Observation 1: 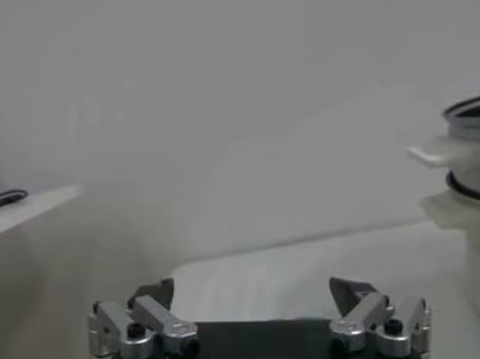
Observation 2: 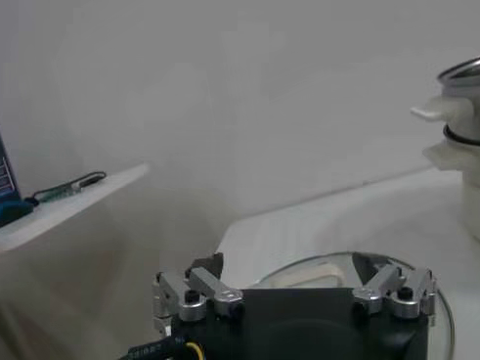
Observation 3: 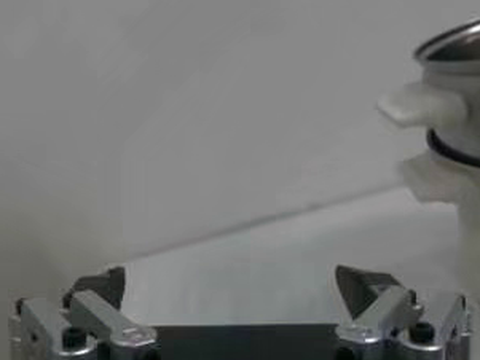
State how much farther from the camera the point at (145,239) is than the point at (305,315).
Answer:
With the point at (305,315) set to zero depth, the point at (145,239) sits at 258 millimeters.
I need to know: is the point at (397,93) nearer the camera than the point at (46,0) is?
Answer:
Yep
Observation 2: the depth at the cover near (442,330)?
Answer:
The distance from the camera to the cover near (442,330) is 299 millimeters.
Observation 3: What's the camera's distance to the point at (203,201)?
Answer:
From the lens, the point at (203,201) is about 766 millimeters away.
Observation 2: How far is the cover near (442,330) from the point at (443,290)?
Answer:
From the cover near (442,330) to the point at (443,290) it is 63 millimeters.
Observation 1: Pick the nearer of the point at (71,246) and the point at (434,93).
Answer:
Looking at the point at (71,246) and the point at (434,93), the camera sits closer to the point at (434,93).
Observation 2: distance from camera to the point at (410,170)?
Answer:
The estimated depth of the point at (410,170) from the camera is 696 millimeters.
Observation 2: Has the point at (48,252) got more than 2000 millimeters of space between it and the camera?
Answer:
Nope
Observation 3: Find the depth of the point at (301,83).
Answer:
The point at (301,83) has a depth from the camera of 720 millimeters.
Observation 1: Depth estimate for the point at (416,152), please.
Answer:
From the lens, the point at (416,152) is about 386 millimeters away.
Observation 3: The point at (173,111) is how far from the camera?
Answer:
From the lens, the point at (173,111) is about 725 millimeters away.
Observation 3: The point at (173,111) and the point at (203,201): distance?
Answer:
Going straight from the point at (173,111) to the point at (203,201) covers 140 millimeters.
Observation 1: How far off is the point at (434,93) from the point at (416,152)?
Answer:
The 3D distance between the point at (416,152) and the point at (434,93) comes to 349 millimeters.
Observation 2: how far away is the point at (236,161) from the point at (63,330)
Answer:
Going straight from the point at (63,330) to the point at (236,161) covers 799 millimeters.
